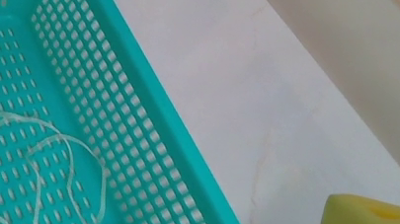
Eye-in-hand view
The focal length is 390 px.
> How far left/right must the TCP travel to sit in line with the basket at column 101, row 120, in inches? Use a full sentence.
The lateral offset of the basket at column 101, row 120 from the gripper fingertips is 1.8 inches to the left.
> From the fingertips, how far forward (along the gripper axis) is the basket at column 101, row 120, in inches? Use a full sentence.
The forward distance from the fingertips along the approach axis to the basket at column 101, row 120 is 8.2 inches.
